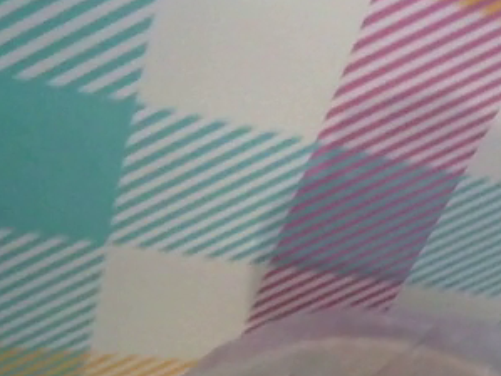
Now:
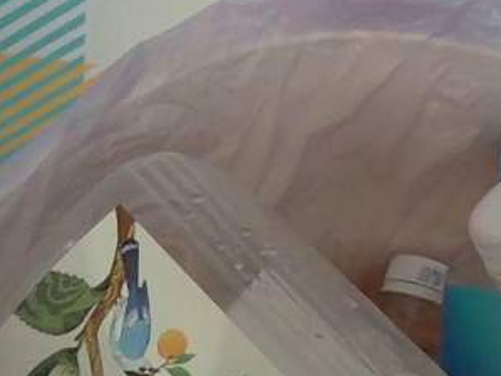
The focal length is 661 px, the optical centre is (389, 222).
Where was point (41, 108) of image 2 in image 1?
out of view
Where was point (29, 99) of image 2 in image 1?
out of view
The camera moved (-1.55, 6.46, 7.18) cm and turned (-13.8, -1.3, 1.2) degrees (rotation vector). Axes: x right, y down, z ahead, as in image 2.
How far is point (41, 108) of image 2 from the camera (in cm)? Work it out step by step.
In image 1: out of view, so can't triangulate
Depth ≈ 34.6 cm
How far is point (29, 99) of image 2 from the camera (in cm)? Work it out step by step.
In image 1: out of view, so can't triangulate
Depth ≈ 34.0 cm
